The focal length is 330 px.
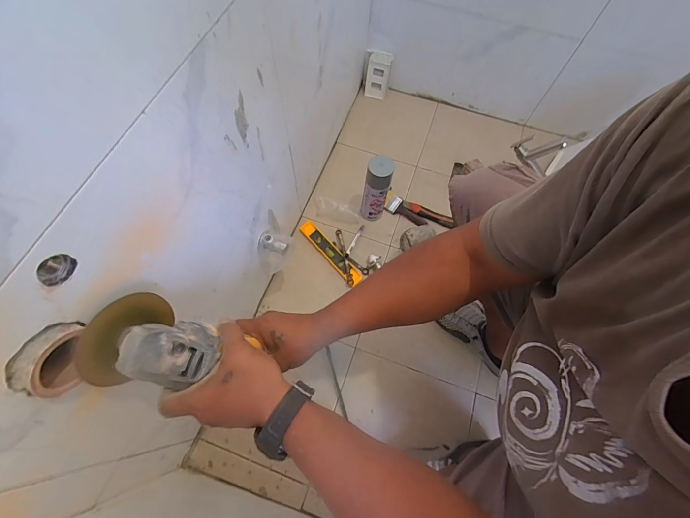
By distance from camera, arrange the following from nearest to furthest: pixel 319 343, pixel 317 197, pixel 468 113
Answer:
pixel 319 343
pixel 317 197
pixel 468 113

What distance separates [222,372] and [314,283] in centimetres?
53.7

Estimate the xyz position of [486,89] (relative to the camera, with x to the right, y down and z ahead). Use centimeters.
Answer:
(46.6, -55.7, 106.9)

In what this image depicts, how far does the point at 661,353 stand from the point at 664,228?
2.97 inches

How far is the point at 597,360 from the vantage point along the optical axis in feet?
0.793

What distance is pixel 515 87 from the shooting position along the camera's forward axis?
40.84 inches

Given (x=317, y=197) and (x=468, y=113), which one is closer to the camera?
(x=317, y=197)

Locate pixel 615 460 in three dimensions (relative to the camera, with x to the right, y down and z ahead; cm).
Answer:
(18.6, 13.8, 22.4)

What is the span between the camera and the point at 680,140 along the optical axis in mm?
193

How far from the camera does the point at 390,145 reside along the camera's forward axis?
1112mm

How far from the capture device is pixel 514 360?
35.3cm

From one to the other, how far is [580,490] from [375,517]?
0.155 m

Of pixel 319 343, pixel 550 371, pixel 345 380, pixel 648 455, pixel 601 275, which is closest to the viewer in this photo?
pixel 648 455

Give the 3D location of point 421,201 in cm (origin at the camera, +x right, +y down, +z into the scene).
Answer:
(22.7, -17.0, 96.5)

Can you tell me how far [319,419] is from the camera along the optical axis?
0.313 metres

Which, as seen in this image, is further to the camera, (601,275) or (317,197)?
(317,197)

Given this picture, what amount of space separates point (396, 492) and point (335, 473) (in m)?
0.053

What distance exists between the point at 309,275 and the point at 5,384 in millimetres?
631

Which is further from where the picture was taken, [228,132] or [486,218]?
[228,132]

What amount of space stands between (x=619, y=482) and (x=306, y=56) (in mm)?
717

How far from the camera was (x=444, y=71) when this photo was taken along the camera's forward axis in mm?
1059

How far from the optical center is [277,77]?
1.801 feet

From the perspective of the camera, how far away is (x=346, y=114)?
112.6 cm
